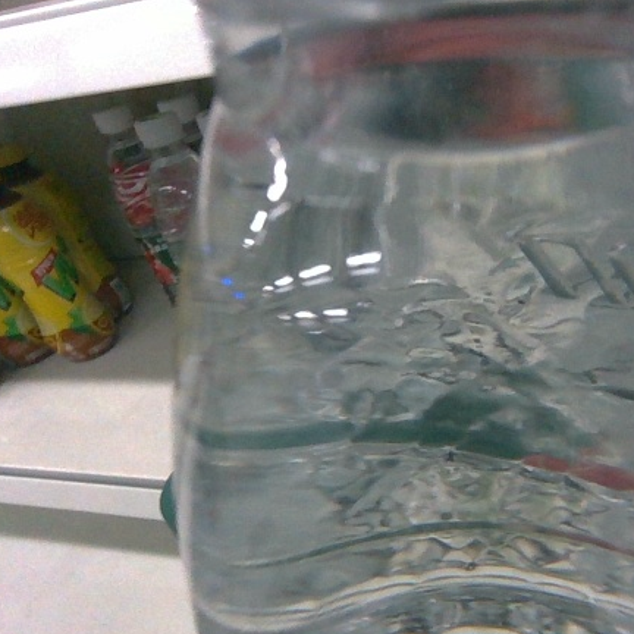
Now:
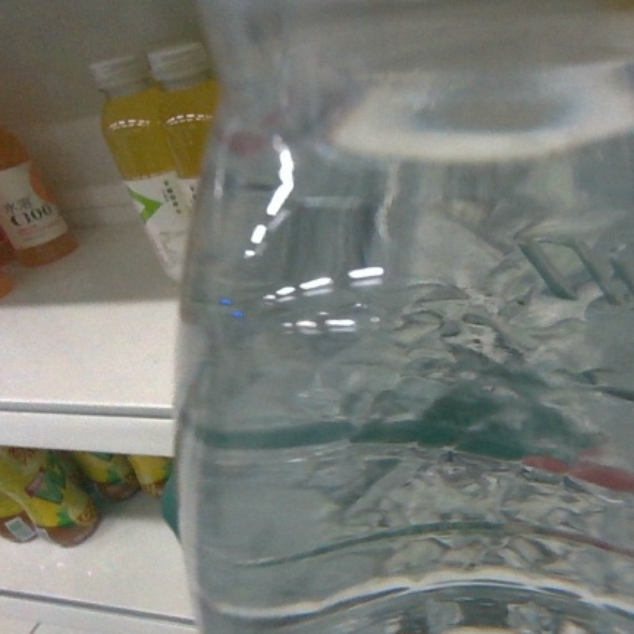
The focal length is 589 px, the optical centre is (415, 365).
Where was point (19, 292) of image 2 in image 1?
out of view
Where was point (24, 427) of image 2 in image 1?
out of view
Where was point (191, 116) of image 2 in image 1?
out of view
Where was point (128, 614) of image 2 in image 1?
[9, 470]
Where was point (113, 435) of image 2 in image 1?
out of view
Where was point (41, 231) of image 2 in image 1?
out of view
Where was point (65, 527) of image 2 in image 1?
out of view
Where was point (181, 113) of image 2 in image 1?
out of view
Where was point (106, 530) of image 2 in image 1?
[3, 392]
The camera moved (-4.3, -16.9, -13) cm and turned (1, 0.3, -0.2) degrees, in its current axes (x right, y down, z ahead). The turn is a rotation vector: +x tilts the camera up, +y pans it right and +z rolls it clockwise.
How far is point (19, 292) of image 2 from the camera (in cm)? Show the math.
Match in image 1: out of view, so can't triangulate
Depth ~ 60.1 cm
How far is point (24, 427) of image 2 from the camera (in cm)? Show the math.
Match in image 1: out of view, so can't triangulate
Depth ~ 42.1 cm
